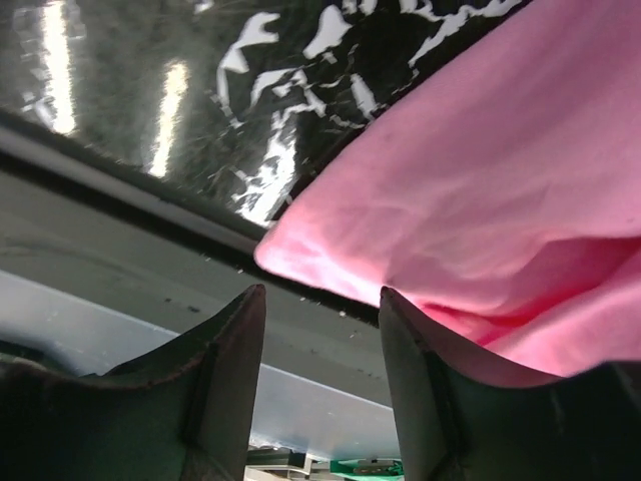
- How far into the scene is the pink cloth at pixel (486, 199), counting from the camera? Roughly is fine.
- 12 centimeters
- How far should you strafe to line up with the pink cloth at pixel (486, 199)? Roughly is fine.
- 5 centimeters to the right
